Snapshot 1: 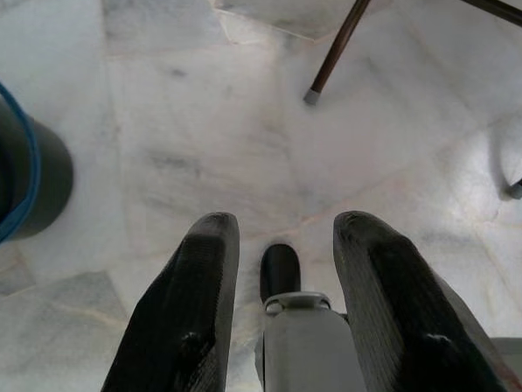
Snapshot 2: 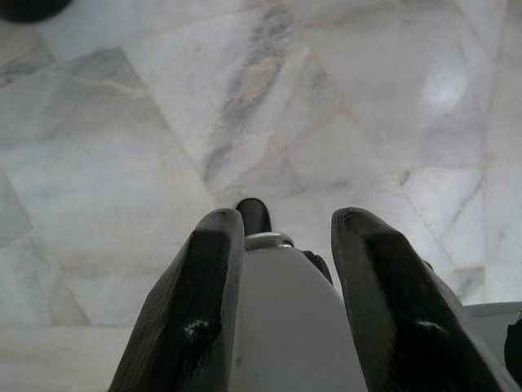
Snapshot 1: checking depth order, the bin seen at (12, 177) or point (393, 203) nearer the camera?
The bin seen at (12, 177)
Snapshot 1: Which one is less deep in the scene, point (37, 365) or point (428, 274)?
Point (428, 274)
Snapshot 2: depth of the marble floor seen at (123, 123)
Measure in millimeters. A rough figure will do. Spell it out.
Six hundred forty-eight millimetres
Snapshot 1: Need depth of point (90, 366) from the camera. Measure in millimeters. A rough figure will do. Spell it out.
Six hundred twenty-nine millimetres
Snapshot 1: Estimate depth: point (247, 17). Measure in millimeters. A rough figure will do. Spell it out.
Six hundred eighty-six millimetres
